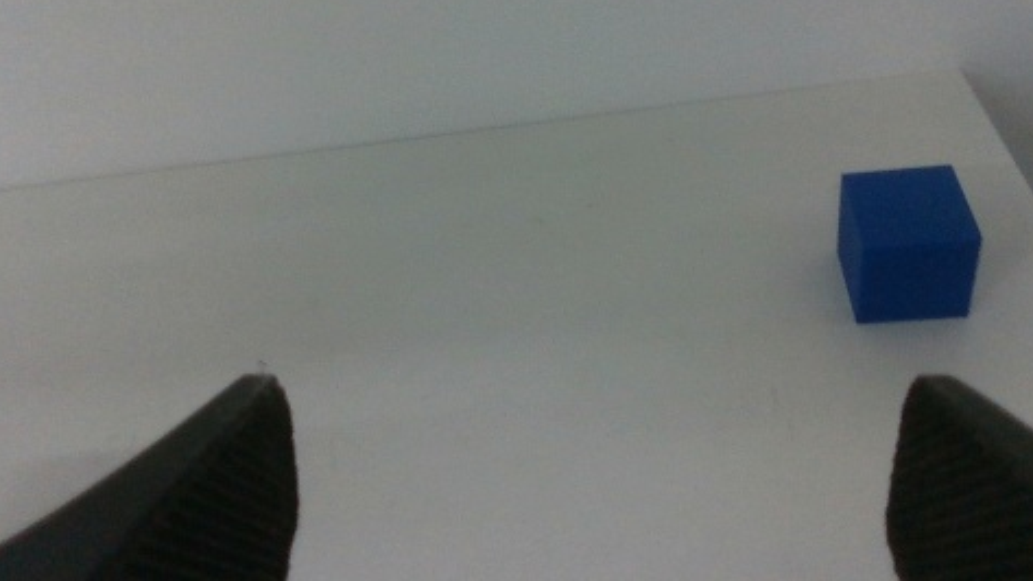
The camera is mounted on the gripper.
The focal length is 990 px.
[request] Please work out how wide the blue cube is. (Unit: millimeters)
[reply] 66 mm
